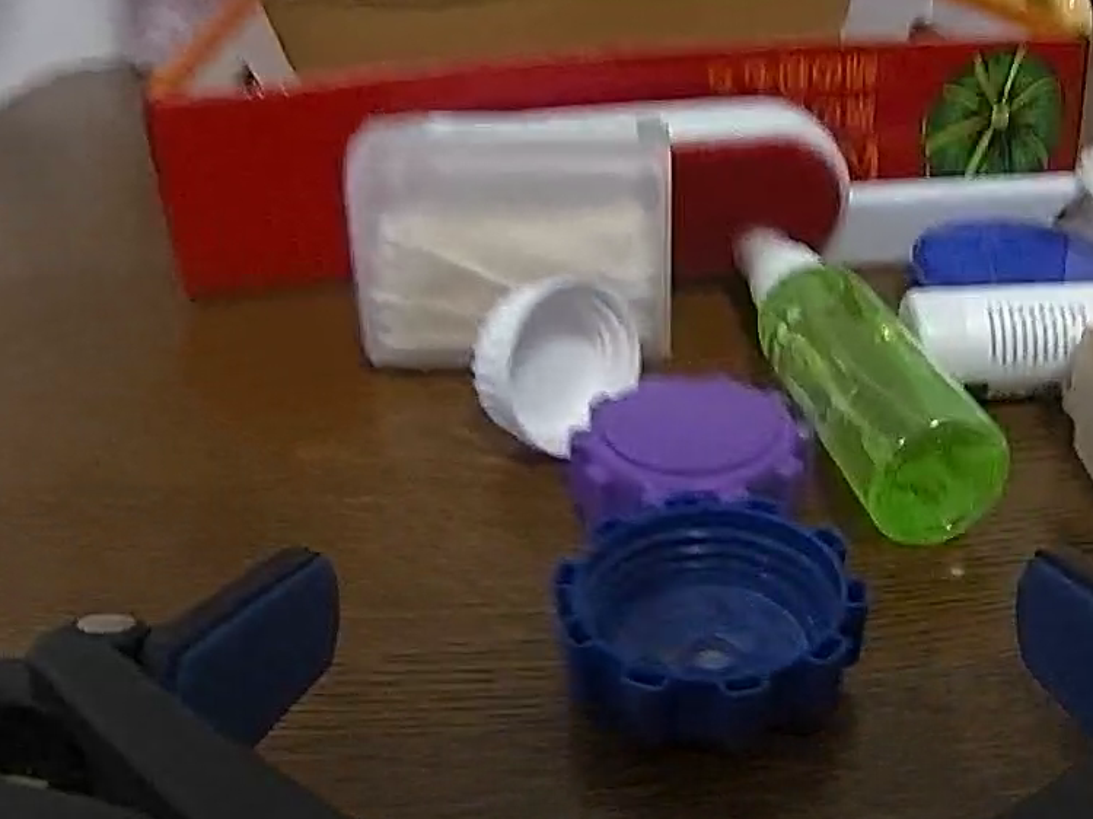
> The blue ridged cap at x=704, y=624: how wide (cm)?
roughly 5.2cm
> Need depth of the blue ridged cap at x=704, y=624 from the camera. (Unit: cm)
roughly 19.0cm
